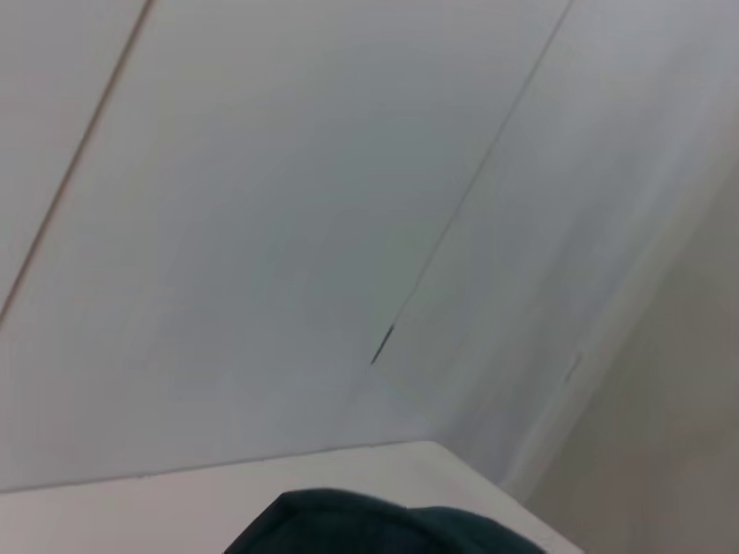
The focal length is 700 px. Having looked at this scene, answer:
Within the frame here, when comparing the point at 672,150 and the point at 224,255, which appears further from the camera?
the point at 672,150

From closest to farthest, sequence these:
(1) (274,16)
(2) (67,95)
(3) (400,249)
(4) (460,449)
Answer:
(2) (67,95) → (1) (274,16) → (3) (400,249) → (4) (460,449)

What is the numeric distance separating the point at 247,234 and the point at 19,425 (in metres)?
0.162

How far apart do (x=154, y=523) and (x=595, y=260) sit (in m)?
0.767

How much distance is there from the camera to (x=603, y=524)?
1.508m

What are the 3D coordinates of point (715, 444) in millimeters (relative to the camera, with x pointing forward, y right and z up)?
(1435, 713, -333)

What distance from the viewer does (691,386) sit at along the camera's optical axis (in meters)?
1.471

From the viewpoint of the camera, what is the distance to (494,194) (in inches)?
26.05

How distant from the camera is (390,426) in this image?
29.56 inches

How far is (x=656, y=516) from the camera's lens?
1463 mm

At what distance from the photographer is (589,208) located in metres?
0.883

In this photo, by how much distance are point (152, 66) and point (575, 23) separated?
1.391 feet

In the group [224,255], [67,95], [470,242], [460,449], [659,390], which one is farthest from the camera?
[659,390]

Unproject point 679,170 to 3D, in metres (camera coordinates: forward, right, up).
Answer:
(1.126, 0.503, 0.175)

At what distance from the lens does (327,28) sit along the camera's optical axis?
398 millimetres

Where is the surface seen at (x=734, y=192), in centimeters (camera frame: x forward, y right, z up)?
(148.2, 77.7, 18.4)

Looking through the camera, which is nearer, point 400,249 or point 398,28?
point 398,28

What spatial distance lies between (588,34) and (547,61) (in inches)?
2.62

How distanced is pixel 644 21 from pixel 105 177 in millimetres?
612

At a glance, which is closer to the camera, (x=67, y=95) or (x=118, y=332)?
(x=67, y=95)

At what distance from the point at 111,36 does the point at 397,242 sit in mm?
307

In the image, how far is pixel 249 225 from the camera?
0.428 metres

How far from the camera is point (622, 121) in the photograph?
82.3 cm
